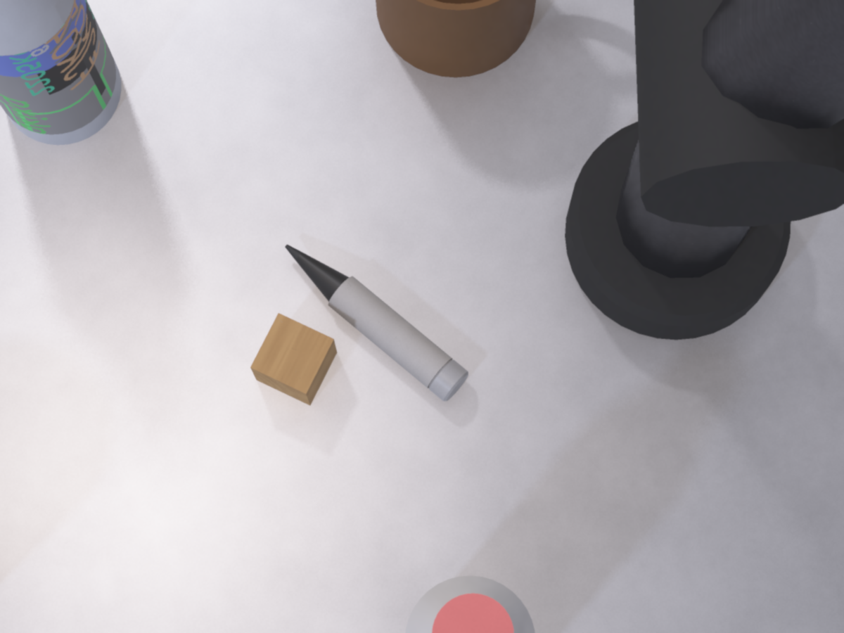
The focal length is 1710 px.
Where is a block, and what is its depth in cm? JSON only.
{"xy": [294, 359], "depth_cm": 77.2}
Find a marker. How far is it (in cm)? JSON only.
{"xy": [385, 328], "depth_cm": 78.6}
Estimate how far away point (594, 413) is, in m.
0.794
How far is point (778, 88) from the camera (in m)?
0.564
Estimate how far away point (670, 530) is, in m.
0.780
